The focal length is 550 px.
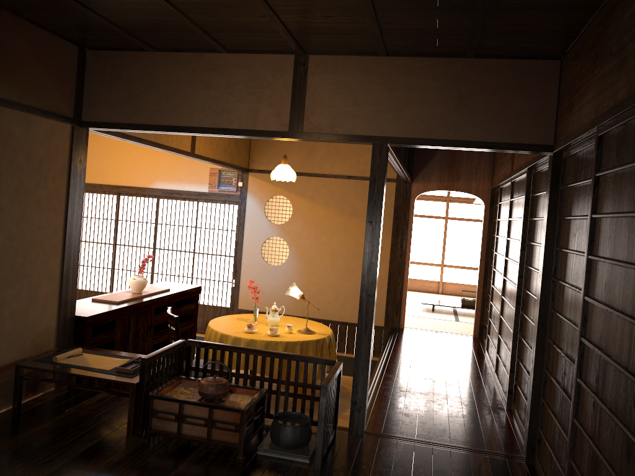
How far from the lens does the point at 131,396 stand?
11.3ft

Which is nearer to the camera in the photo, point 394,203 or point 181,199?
point 394,203

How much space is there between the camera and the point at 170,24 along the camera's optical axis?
11.4ft

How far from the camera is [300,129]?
385 cm

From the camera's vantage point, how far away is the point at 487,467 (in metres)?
3.42

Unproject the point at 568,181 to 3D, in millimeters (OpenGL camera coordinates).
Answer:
(1522, 247, -3326)

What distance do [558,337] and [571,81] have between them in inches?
59.2

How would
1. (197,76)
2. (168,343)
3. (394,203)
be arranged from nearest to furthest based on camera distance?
(197,76), (168,343), (394,203)

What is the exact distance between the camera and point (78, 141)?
4.20m

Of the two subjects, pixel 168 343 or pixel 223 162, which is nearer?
pixel 168 343

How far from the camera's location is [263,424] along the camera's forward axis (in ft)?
11.9

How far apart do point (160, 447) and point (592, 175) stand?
9.34ft

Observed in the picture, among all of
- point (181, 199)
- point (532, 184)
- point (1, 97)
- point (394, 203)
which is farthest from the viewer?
point (181, 199)

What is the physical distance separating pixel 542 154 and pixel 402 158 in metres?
1.91

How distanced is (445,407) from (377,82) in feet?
8.67

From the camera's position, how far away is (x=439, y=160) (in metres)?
7.46

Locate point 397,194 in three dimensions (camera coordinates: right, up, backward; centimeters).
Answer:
(110, 38, -756)

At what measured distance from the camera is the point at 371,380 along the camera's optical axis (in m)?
5.04

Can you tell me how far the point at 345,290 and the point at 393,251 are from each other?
875 mm

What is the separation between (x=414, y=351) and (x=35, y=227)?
4203mm

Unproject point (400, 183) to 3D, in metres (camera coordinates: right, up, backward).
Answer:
(1.15, 0.54, -7.55)

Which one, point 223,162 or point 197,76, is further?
point 223,162

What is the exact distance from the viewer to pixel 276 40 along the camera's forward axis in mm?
3622
